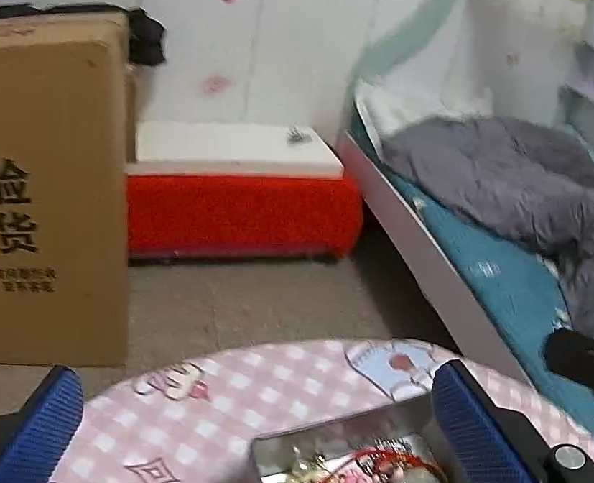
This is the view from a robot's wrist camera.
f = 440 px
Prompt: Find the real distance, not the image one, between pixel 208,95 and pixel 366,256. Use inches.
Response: approximately 32.5 in

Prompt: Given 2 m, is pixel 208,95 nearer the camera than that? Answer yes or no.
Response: yes

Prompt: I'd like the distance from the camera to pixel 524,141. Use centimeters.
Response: approximately 138.2 cm

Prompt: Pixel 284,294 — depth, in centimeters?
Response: approximately 143.8 cm

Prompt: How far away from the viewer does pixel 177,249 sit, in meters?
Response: approximately 1.334 m

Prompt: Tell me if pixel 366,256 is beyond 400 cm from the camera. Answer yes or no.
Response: no

